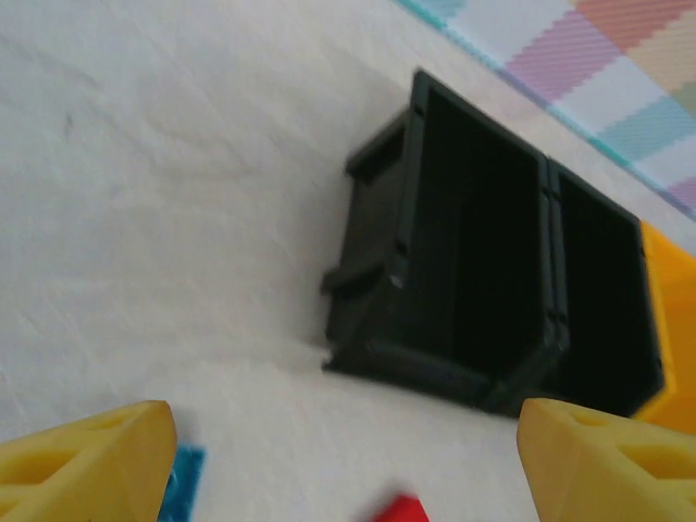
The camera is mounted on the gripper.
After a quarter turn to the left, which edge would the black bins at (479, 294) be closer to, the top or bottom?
Top.
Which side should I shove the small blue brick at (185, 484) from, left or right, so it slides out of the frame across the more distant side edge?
Left.
